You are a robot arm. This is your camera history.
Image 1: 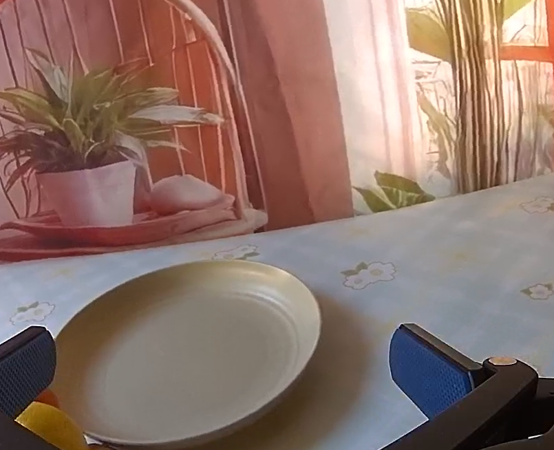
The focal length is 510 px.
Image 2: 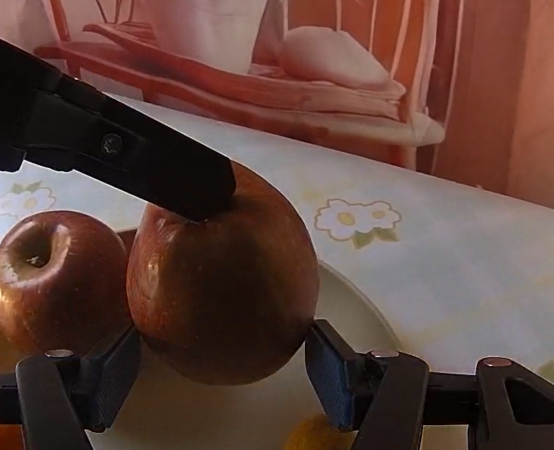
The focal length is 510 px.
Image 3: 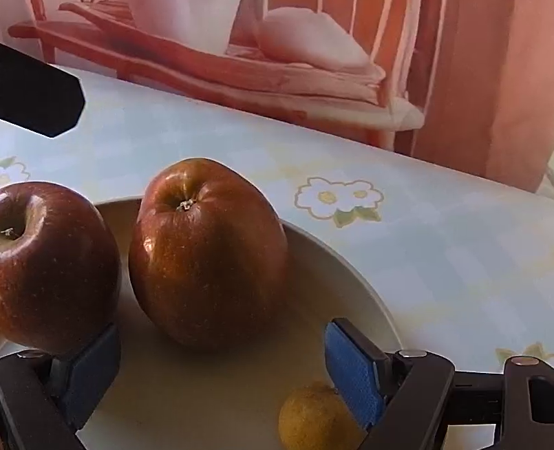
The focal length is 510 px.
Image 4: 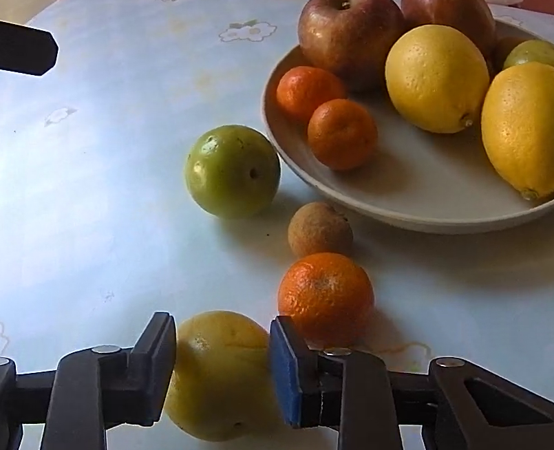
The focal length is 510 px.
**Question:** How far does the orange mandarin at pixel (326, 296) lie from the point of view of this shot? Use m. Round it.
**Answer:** 0.19m

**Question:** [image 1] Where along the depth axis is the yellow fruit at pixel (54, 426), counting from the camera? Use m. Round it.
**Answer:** 0.22m

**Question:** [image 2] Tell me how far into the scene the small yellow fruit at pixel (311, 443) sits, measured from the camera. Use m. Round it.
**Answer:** 0.16m

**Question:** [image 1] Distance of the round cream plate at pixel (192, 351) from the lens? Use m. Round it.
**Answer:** 0.36m

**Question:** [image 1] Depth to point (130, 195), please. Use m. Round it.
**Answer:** 0.63m

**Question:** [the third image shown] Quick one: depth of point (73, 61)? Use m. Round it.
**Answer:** 0.51m

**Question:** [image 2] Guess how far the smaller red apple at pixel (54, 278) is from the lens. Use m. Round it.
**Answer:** 0.17m

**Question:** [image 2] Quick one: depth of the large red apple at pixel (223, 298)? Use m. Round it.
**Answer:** 0.11m

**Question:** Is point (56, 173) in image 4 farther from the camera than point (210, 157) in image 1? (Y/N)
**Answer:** N

